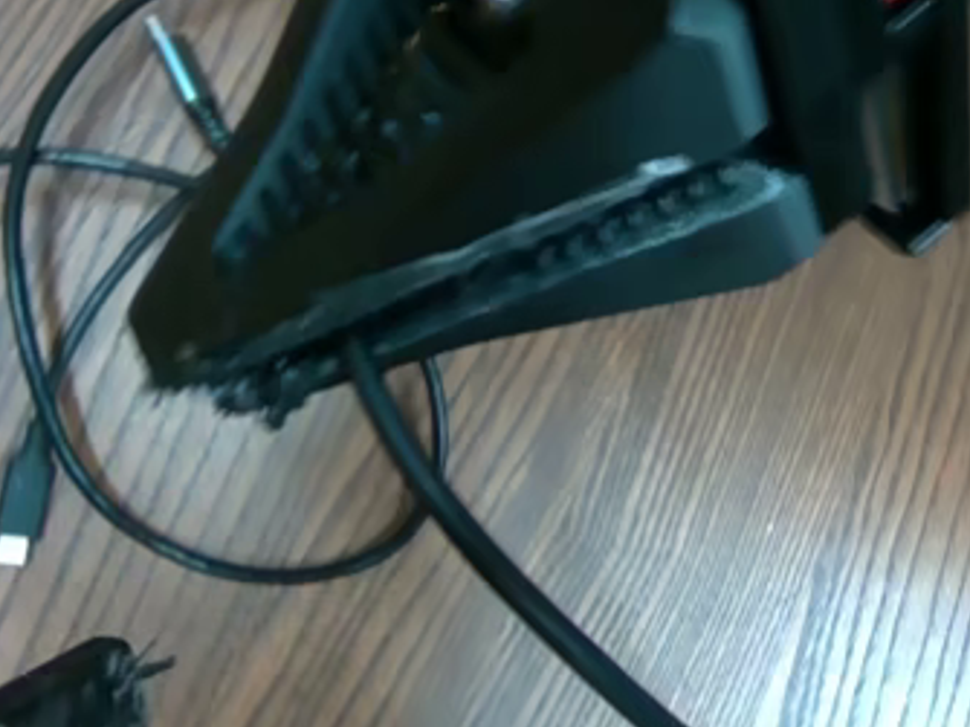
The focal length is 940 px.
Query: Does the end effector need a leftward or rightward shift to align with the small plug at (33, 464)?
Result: I'm going with left.
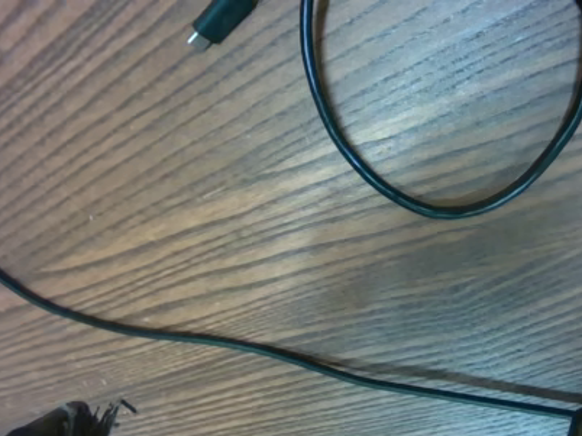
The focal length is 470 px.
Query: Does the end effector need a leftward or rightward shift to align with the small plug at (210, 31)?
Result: I'm going with left.
